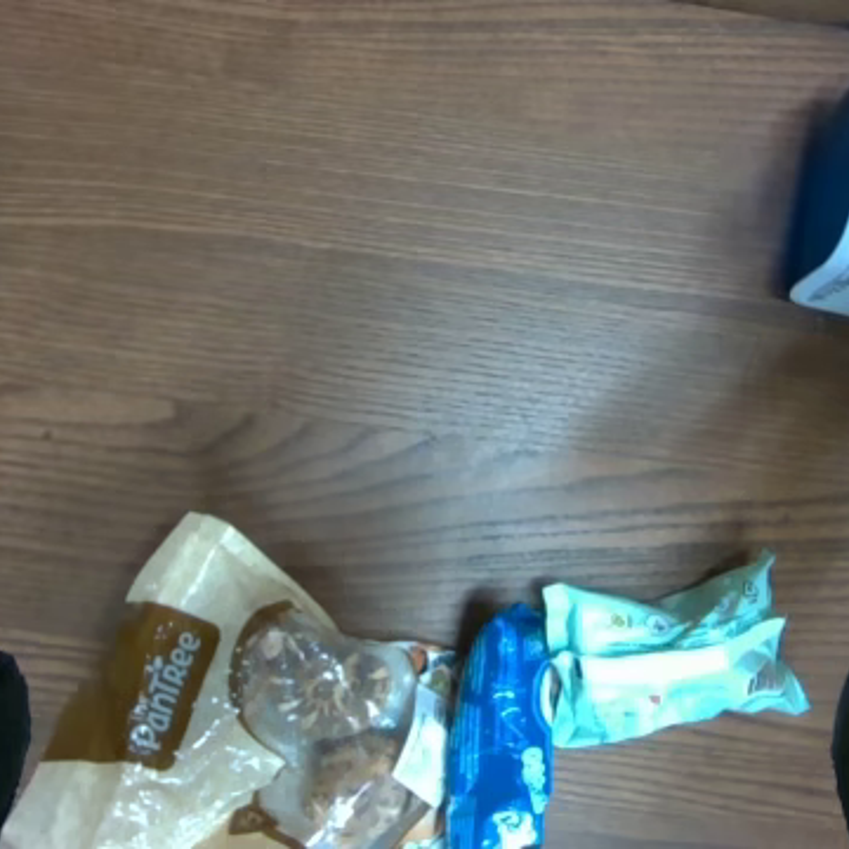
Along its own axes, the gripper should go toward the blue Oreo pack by 35 mm to the right and 209 mm down.
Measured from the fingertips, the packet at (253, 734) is 285 mm away.
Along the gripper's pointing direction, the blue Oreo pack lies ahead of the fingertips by 182 mm.
